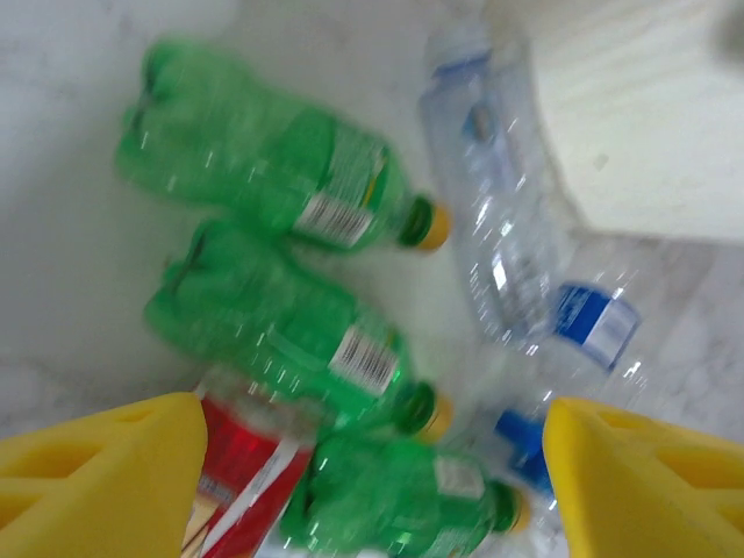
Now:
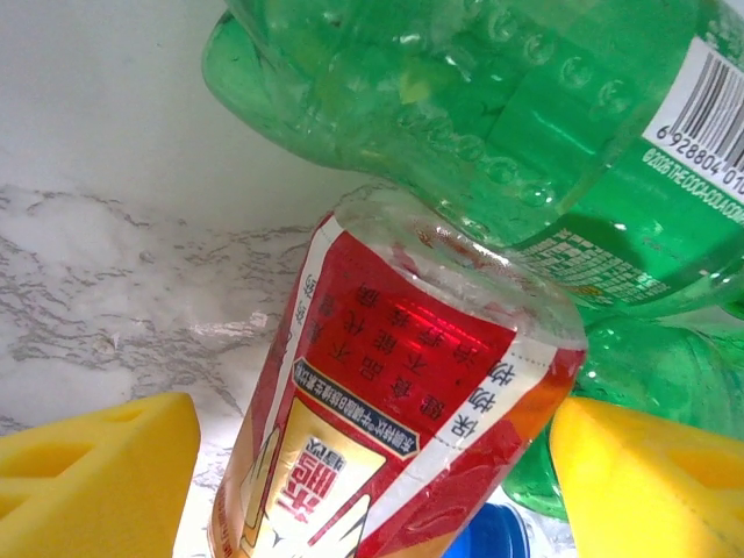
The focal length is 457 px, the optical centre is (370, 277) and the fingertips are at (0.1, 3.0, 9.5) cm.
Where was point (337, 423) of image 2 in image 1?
[197, 488]
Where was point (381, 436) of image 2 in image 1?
[217, 494]
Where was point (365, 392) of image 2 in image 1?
[210, 472]
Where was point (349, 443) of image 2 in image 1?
[201, 499]
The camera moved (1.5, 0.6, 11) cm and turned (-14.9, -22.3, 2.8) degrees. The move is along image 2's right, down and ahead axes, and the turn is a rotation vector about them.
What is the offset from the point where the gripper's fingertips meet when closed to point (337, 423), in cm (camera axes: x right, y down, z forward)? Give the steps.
Same point in image 1: (197, 488)
Lens distortion: too large to triangulate
Depth by eye ≈ 8.4 cm
Right of the camera = (x - centre x) · depth / focal length = (337 - 370) · 8.4 / 457 = -0.6 cm
Down from the camera = (y - centre y) · depth / focal length = (423 - 277) · 8.4 / 457 = 2.7 cm
From the fingertips = (right, down, depth) - fingertips = (-0.6, 2.7, 8.4) - (0.1, 3.0, 9.5) = (-0.7, -0.3, -1.1) cm
Between the fingers? yes
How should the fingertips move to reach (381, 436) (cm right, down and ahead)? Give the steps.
Same point in image 1: (217, 494)
Lens distortion: small
Without the rotation = (217, 494) rotated by (14.9, 22.3, -2.8) degrees = (412, 357)
Disparity in y = 357 - 436 = -79 px
Pixels from centre = 357 - 277 = 80 px
Depth = (focal length · move down - pixels from centre · move ahead) / disparity = (457 · 0.6 - 80 · 11) / (-79) = (274.2 - 880) / (-79) = -605.8 / (-79) = 7.7 cm
Right of the camera = (x - centre x) · depth / focal length = (381 - 370) · 7.7 / 457 = 0.2 cm
Down from the camera = (y - centre y) · depth / focal length = (436 - 277) · 7.7 / 457 = 2.7 cm
From the fingertips = (right, down, depth) - fingertips = (0.2, 2.7, 7.7) - (0.1, 3.0, 9.5) = (0.1, -0.3, -1.8) cm
Between the fingers? maybe
